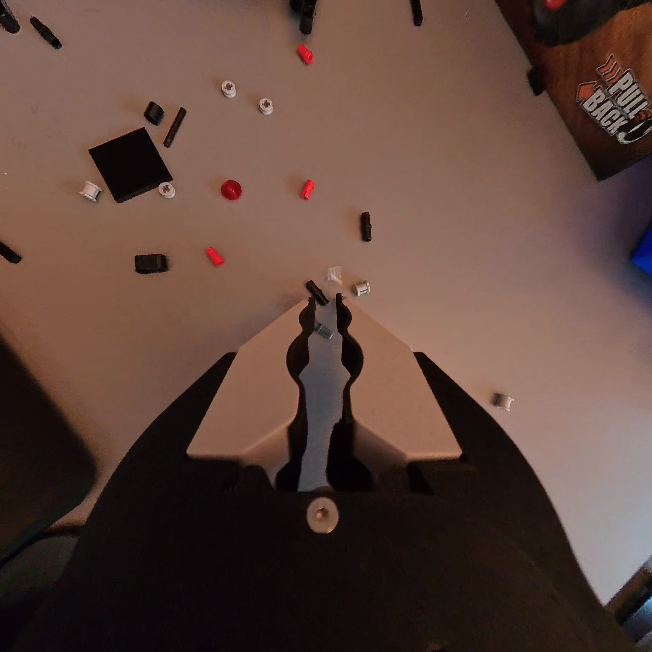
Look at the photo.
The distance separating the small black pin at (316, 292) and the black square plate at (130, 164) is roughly 0.124 m.
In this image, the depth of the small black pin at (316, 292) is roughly 0.154 m.
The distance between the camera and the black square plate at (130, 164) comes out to 0.151 m.
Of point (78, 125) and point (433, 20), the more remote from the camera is point (433, 20).
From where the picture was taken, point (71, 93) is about 0.153 m away.
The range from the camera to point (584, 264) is 0.171 m.
